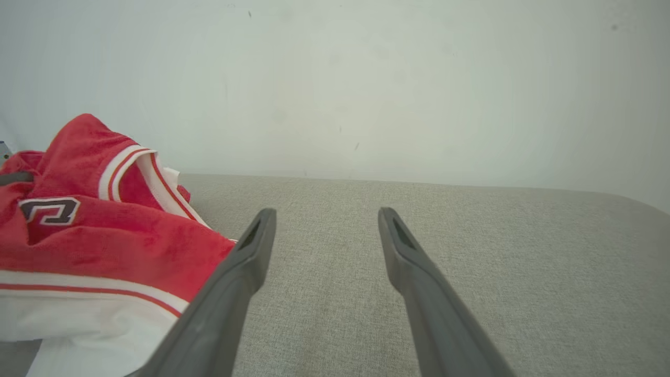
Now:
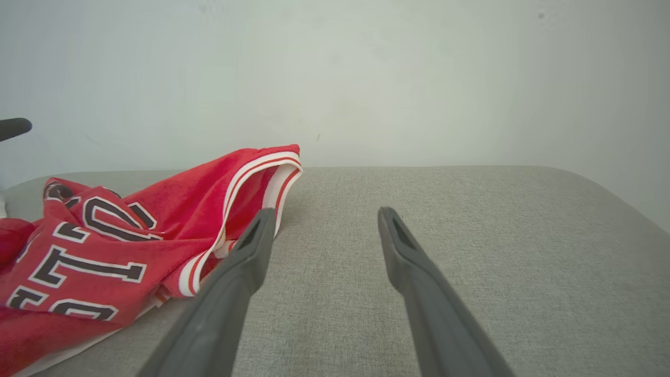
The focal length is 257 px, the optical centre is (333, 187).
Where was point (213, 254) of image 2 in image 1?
hidden
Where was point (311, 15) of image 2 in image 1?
[358, 22]
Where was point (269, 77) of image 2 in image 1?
[309, 84]
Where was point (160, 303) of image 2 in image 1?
hidden
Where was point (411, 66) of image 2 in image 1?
[461, 76]
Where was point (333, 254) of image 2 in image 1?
[385, 288]
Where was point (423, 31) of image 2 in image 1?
[478, 39]
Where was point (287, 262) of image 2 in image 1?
[334, 292]
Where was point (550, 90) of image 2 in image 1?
[617, 107]
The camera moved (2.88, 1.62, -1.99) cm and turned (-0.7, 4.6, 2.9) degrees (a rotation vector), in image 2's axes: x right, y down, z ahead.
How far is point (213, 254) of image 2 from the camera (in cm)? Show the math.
Same point in image 1: hidden, so can't triangulate
Depth ≈ 19.2 cm
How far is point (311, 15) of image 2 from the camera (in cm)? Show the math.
Same point in image 1: (358, 22)
Lens distortion: small
Corrected for the turn = (358, 22) rotated by (0.7, -4.6, -2.9) degrees = (329, 18)
Disparity in x = 329 - 311 = 18 px
Pixels from centre = 329 - 333 = -4 px
Depth = (focal length * move right - pixels from centre * move ahead) / disparity = (257 * 2.88 - (-4) * (-1.99)) / 18 = (740.16 - 7.96) / 18 = 732.2 / 18 = 40.7 cm
